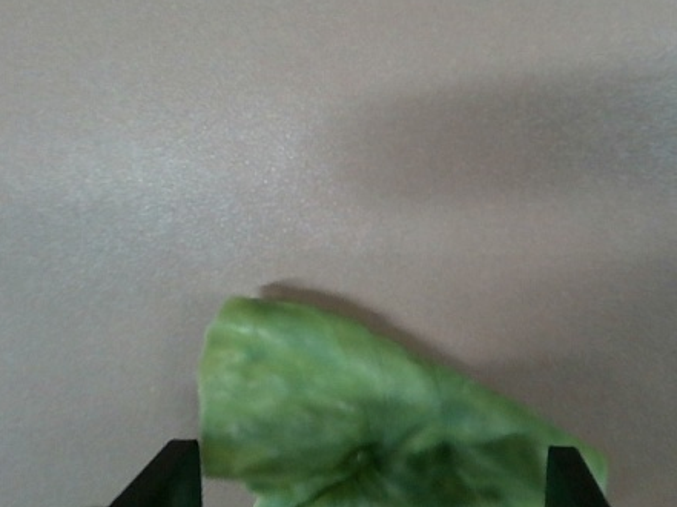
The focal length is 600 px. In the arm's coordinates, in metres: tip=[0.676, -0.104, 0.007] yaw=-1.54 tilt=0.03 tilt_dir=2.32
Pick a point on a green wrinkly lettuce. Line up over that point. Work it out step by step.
Green wrinkly lettuce: pixel (376, 473)
Where the gripper would land: (374, 474)
Gap right in the image: about 0.001 m
Gap up in the image: about 0.001 m
Image right, in the arm's axes = (cos(yaw), sin(yaw)) = (cos(-1.54), sin(-1.54)) = (0.031, -1.000)
Image up, in the arm's axes = (-sin(yaw), cos(yaw)) = (1.000, 0.031)
Move = gap right * image right + gap up * image up = 0.001 * (0.031, -1.000) + 0.001 * (1.000, 0.031) = (0.001, -0.001) m
Target = tip + move = (0.676, -0.104) + (0.001, -0.001) = (0.677, -0.105) m
Length of the move = sqrt(0.001^2 + (-0.001)^2) = 0.001 m
Lined up before the move (within 0.02 m)? 0.001 < 0.02, so yes
